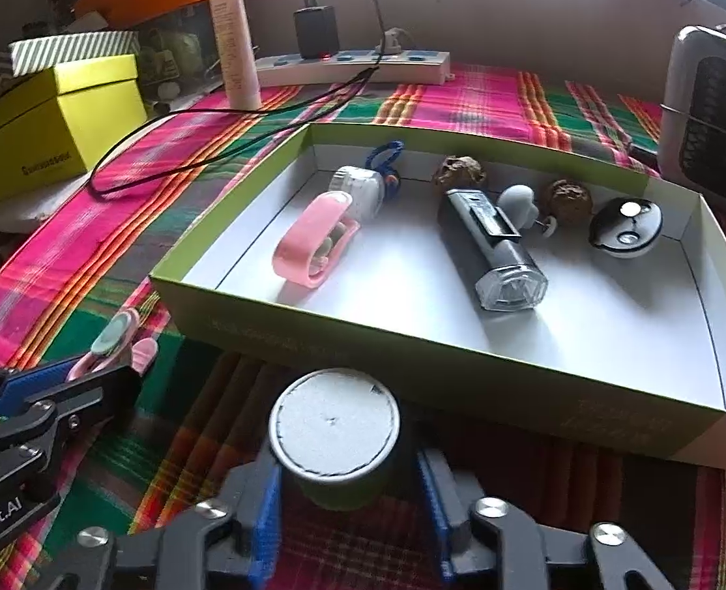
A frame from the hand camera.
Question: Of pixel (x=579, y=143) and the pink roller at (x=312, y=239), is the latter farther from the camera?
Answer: Nope.

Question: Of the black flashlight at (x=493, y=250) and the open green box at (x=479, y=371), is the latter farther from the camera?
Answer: Nope.

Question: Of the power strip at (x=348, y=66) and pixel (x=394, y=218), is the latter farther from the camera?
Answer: Nope.

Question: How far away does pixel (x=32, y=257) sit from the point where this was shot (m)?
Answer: 0.236

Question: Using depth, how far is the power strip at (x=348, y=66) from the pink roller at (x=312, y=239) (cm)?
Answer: 33.0

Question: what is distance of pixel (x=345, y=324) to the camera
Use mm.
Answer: 113

